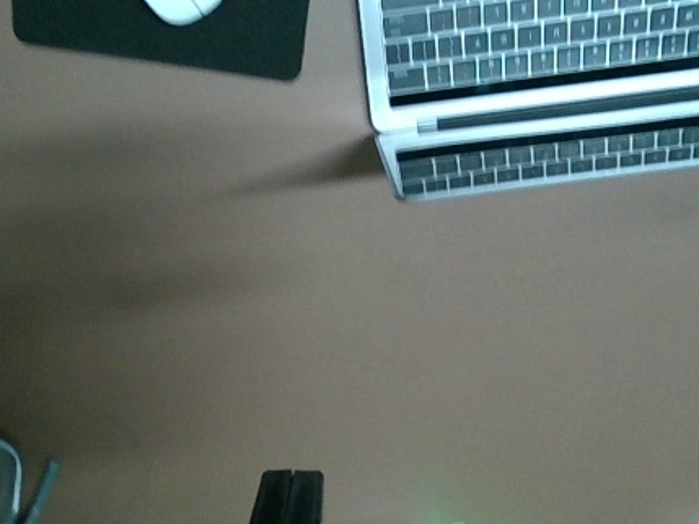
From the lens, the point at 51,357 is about 55.1 centimetres away.
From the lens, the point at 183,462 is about 60.3 centimetres away.
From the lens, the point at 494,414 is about 59.2 centimetres away.
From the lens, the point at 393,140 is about 46.8 centimetres away.
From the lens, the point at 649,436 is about 60.9 centimetres away.
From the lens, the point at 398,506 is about 63.4 centimetres away.
